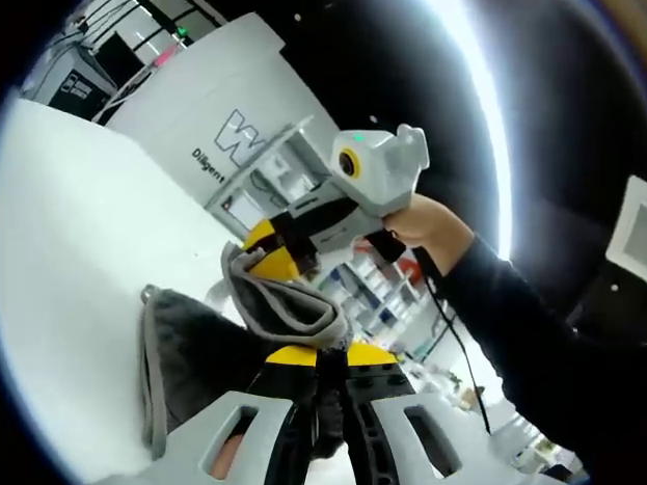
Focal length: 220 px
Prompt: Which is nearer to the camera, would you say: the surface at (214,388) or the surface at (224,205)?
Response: The surface at (214,388)

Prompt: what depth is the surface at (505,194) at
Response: Approx. 1.77 m

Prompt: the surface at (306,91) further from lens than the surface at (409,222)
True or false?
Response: True

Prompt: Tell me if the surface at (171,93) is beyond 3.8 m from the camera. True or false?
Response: False

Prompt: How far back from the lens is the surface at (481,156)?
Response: Approx. 2.17 m

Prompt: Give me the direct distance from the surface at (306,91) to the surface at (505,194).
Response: Approx. 3.09 m

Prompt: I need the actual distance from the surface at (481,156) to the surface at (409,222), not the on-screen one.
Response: Approx. 2.98 m

